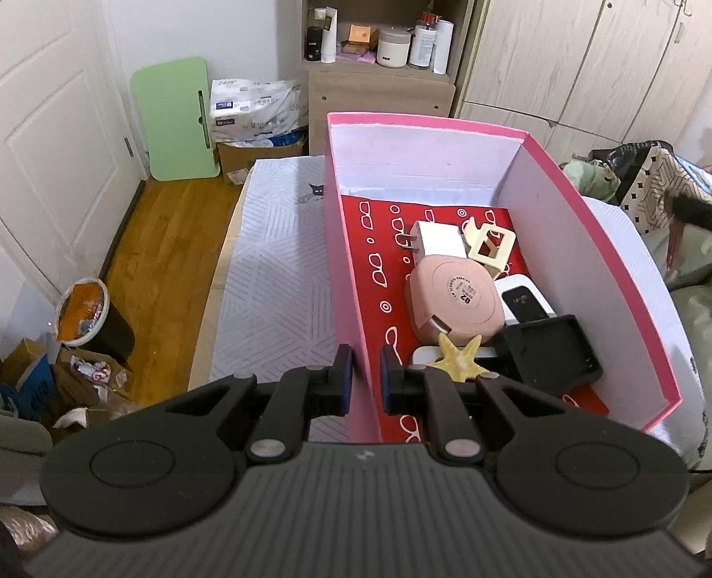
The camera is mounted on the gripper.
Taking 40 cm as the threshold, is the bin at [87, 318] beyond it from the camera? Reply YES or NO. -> YES
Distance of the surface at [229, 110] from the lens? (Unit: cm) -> 98.3 cm
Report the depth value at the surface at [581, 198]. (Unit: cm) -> 23.9 cm
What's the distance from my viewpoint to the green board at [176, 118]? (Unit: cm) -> 115.9 cm
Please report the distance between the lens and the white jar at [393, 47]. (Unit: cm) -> 84.8 cm
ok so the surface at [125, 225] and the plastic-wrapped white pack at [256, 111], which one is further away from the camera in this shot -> the surface at [125, 225]
